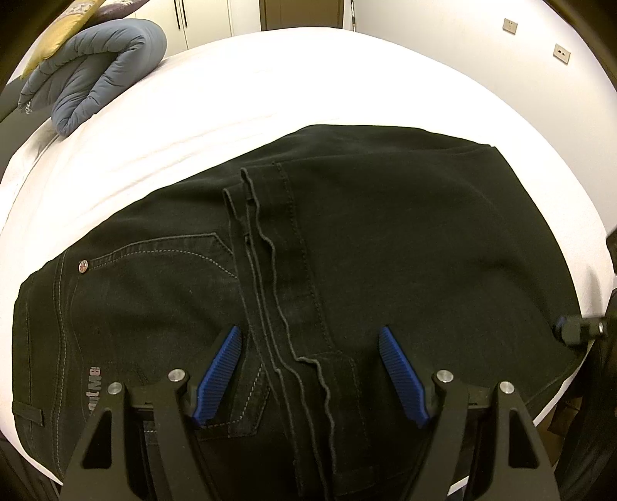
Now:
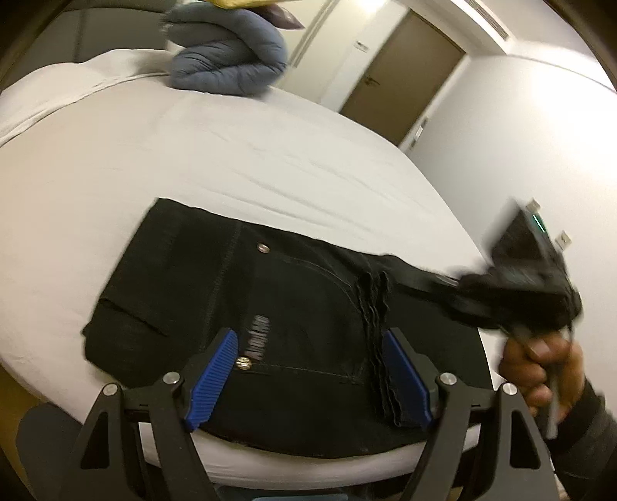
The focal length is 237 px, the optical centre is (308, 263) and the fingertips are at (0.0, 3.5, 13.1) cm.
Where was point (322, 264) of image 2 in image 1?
[154, 233]
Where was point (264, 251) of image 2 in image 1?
[83, 270]
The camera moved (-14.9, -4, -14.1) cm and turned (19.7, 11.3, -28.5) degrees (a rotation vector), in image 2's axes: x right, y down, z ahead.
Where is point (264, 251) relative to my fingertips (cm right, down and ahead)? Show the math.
Same point in image 1: (83, 270)
Lens distortion: too large to triangulate
Depth ≈ 24.5 cm
Right of the camera = (x − centre x) × depth / focal length = (264 − 308) × 24.5 / 237 = -4.5 cm
Down from the camera = (y − centre y) × depth / focal length = (251 − 263) × 24.5 / 237 = -1.2 cm
From the fingertips = (right, down, depth) − fingertips = (-4.5, -1.2, 24.5) − (0.0, 3.5, 13.1) = (-4.5, -4.7, 11.4) cm
Would closing now pinch that exact spot? no
